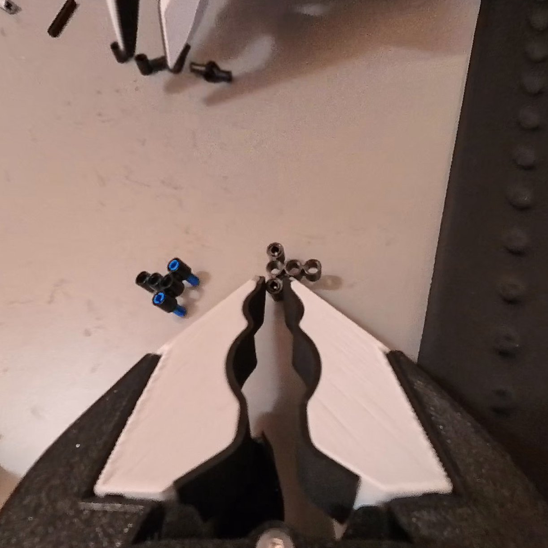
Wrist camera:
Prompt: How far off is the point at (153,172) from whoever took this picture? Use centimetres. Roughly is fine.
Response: About 20 centimetres.

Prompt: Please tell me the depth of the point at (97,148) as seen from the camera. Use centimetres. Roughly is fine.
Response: About 21 centimetres.

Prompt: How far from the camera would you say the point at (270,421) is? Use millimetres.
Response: About 142 millimetres.

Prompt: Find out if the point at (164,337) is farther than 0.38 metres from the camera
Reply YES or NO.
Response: NO.

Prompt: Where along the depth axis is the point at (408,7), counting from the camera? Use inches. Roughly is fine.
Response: About 9 inches.

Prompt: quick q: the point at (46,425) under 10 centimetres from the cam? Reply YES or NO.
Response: NO.

